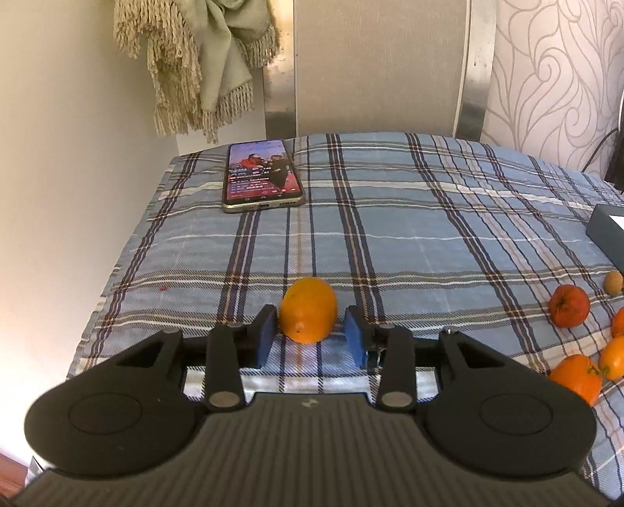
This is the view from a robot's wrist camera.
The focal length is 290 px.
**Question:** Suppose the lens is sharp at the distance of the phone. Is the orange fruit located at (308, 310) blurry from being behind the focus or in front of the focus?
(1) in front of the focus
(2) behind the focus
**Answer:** 1

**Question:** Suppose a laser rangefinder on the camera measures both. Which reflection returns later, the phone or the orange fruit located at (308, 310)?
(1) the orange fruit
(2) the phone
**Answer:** 2

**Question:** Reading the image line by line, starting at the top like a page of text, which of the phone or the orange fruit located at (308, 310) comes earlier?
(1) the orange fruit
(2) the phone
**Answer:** 2

